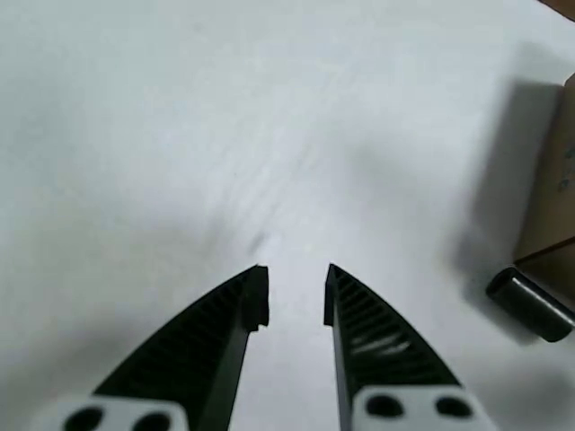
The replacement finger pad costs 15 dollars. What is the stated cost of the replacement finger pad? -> The stated cost of the replacement finger pad is 15 dollars.
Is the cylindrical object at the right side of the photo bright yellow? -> No, the cylindrical object at the right is black.
For this image, determine the depth of the point near (531, 306). -> about 184 mm
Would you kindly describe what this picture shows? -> The picture shows two dark gripper fingers over a whitish surface, with a black cylinder and a brown, box-like object partly visible at the right.
Judging from the image, how far is the point at (471, 273) from the point near (531, 306)? -> about 28 mm
The point at (501, 210) is it farther from camera than the point at (481, 398)? True or false? -> true
Find the depth of the point at (510, 328). -> about 191 mm
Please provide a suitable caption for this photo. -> An open gripper is poised above a pale surface, with a few items at the right edge.
